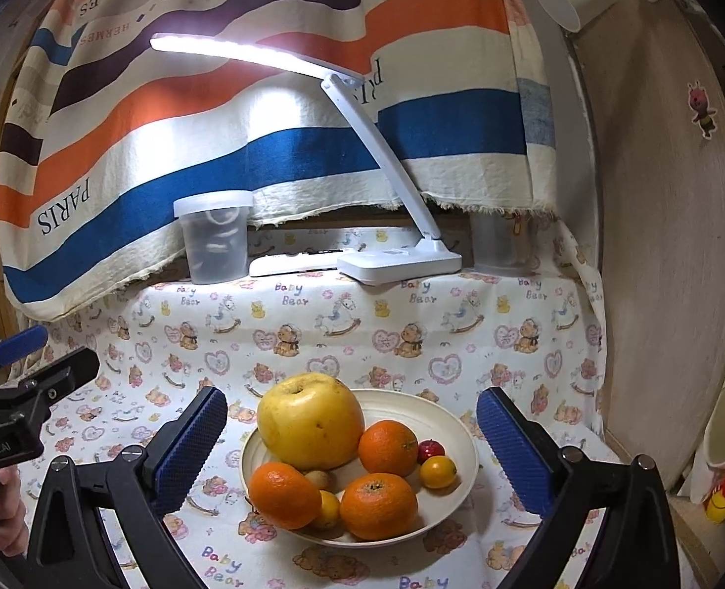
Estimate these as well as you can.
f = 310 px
**Next: the point at [343, 473] or the point at [435, 249], which is closer to the camera?**
point at [343, 473]

**Which is farther away in this picture, the point at [269, 357] or the point at [445, 223]?**
point at [445, 223]

**Need depth of the point at [436, 336] from the camera. Use millimetres. Leave out the unit.**
310

